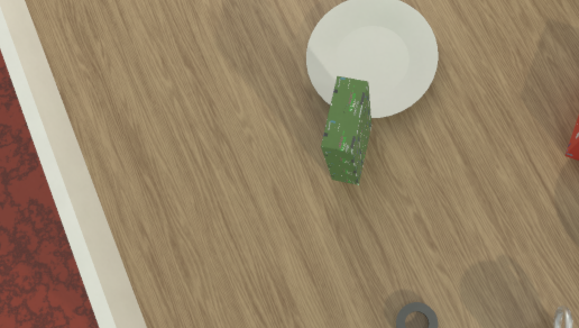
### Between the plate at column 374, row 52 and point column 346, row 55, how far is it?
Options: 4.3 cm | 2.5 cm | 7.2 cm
4.3 cm

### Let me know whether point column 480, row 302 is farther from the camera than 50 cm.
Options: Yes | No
Yes

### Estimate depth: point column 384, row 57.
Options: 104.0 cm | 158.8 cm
104.0 cm

